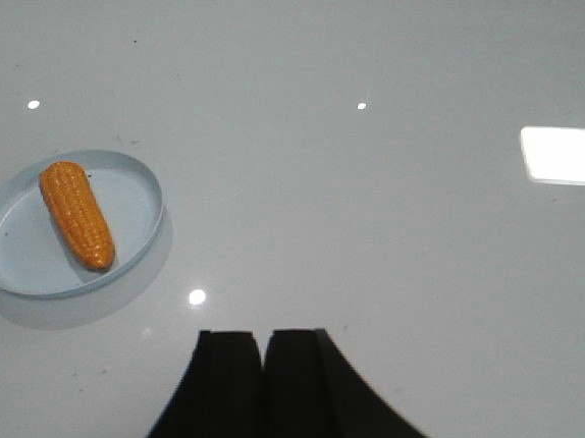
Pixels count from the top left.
Hmm, which would you say is smaller in real life, the corn or the plate near (19, 252)?
a: the plate b: the corn

b: the corn

Using the wrist camera's axes, express the position of the corn near (69, 199) relative to the plate near (19, 252) as left/right, up/down and forward/back distances.
a: left: 54 mm, then up: 50 mm, then back: 16 mm b: left: 54 mm, then down: 50 mm, then back: 16 mm c: right: 54 mm, then up: 50 mm, then back: 16 mm d: right: 54 mm, then down: 50 mm, then back: 16 mm

c: right: 54 mm, then up: 50 mm, then back: 16 mm

